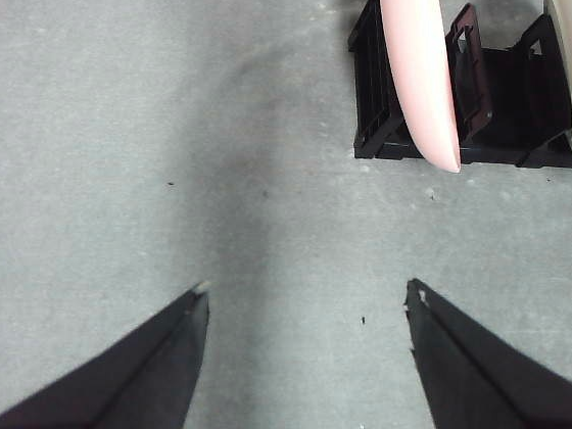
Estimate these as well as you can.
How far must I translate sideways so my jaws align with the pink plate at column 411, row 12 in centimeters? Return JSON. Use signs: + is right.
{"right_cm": 5.9}
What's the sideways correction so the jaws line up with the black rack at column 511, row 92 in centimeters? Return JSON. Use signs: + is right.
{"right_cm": 18.8}
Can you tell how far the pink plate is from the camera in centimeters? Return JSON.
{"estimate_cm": 27.3}
